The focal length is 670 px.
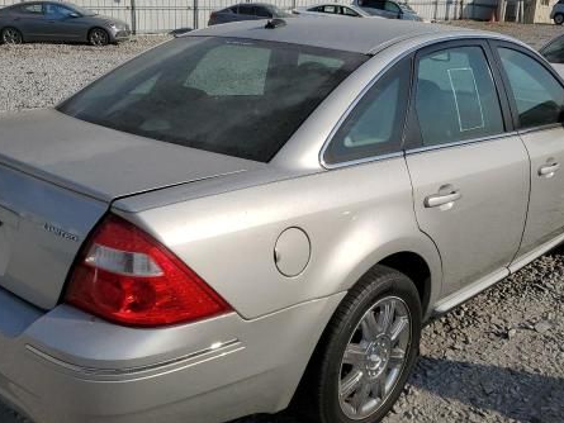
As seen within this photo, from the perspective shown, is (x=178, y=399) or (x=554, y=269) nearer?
(x=178, y=399)

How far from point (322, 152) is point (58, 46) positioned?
61.6 ft

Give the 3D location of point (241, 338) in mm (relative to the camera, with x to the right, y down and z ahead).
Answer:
(-130, 407, 2148)

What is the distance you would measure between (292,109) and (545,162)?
66.9 inches

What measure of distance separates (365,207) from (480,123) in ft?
3.72

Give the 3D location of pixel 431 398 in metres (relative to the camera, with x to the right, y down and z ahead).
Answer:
(0.68, 0.85, 3.07)

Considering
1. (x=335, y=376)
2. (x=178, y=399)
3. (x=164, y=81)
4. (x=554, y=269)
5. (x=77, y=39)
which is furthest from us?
(x=77, y=39)

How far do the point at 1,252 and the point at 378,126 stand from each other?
1.50 meters

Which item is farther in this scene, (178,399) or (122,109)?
(122,109)

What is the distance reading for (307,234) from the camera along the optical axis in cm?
228

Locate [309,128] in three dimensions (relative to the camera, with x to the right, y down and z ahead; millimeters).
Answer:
(104, -311, 2510)

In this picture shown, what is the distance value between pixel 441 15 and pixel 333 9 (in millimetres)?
22964

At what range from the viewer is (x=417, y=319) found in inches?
115

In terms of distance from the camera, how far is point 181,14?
29188 millimetres

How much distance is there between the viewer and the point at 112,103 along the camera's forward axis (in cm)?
304

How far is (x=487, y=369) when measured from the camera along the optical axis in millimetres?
3328

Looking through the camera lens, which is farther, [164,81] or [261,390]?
[164,81]

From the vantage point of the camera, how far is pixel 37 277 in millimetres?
2125

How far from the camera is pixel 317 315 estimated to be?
236 cm

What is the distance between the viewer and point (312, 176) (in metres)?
2.38

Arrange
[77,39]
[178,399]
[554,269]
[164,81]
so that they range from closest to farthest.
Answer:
[178,399] → [164,81] → [554,269] → [77,39]

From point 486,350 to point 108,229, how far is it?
7.52ft

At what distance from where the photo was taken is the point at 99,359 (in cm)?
194
